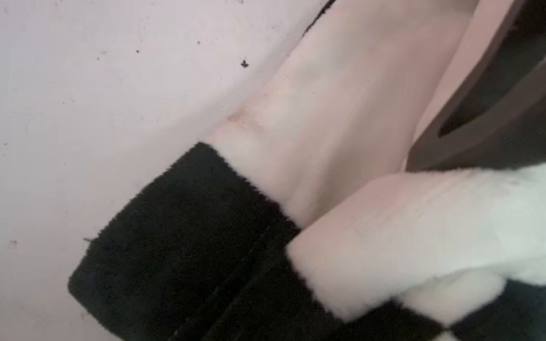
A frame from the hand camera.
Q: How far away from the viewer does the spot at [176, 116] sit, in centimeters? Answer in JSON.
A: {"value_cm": 19}
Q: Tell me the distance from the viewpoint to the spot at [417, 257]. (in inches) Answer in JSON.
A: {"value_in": 4}
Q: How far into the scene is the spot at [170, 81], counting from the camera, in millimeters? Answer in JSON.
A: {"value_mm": 199}
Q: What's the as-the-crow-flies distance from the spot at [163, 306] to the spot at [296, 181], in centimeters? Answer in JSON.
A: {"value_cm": 6}
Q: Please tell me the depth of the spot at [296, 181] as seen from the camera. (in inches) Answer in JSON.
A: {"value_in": 6}
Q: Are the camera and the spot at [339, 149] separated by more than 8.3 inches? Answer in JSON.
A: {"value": false}
